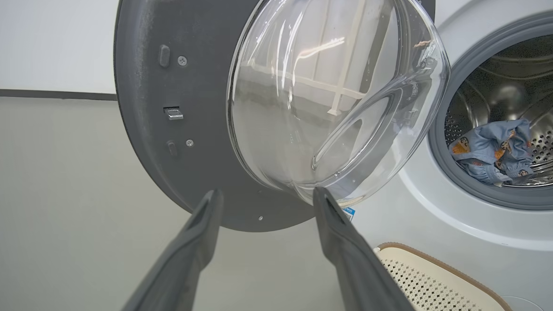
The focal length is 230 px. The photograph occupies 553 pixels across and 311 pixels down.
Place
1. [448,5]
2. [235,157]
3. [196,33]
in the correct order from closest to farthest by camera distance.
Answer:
[196,33] < [235,157] < [448,5]

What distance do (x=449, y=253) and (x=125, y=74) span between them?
639mm

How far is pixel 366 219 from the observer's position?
1.908 feet

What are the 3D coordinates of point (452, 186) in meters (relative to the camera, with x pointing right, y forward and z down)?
(0.349, 0.453, 0.061)

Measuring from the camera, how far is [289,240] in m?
0.625

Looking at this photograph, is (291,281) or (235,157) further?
(291,281)

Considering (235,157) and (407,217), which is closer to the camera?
(235,157)

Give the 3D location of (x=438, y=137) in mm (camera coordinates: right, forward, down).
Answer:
(306, 432, -34)

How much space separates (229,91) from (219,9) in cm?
5.8

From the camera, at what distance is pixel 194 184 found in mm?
216

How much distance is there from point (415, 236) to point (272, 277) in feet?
1.116

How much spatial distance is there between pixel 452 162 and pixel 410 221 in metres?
0.161

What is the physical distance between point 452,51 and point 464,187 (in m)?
0.255

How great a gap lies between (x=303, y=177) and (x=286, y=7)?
0.147 metres

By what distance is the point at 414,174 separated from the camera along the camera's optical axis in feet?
1.591

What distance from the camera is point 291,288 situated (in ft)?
1.698

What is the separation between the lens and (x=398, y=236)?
1.787 feet

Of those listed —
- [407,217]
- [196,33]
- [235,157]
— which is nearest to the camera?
[196,33]

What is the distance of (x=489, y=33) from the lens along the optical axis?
33.7cm

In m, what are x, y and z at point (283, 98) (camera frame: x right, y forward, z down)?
(0.006, 0.195, -0.048)

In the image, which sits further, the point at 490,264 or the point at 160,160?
the point at 490,264

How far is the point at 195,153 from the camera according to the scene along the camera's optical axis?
201 millimetres

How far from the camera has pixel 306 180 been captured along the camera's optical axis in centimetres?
23.4
